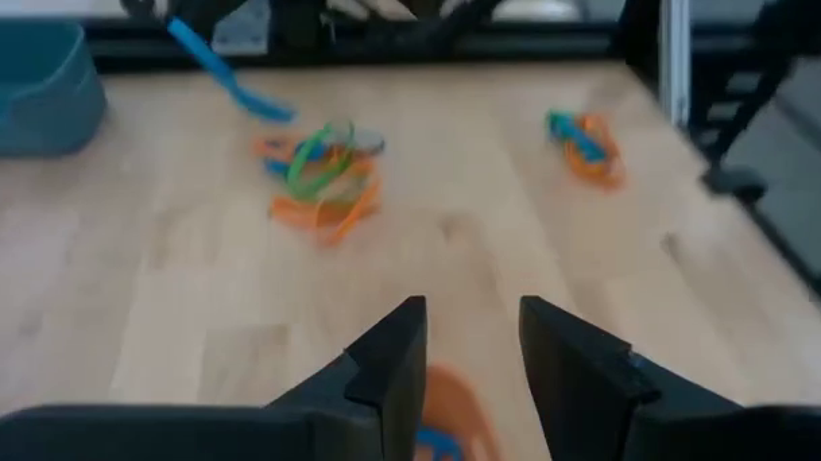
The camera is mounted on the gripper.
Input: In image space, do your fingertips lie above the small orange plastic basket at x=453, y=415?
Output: yes
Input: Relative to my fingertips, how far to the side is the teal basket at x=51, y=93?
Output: 28.1 cm left
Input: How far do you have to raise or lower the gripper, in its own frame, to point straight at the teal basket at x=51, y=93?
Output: 5.3 cm up
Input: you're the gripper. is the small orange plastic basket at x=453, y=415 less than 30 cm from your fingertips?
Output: yes
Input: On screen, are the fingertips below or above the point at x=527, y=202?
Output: below
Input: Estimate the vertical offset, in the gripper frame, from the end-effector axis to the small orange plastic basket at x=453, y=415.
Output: 11.5 cm down
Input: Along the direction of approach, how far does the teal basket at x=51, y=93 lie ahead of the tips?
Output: around 22.6 cm
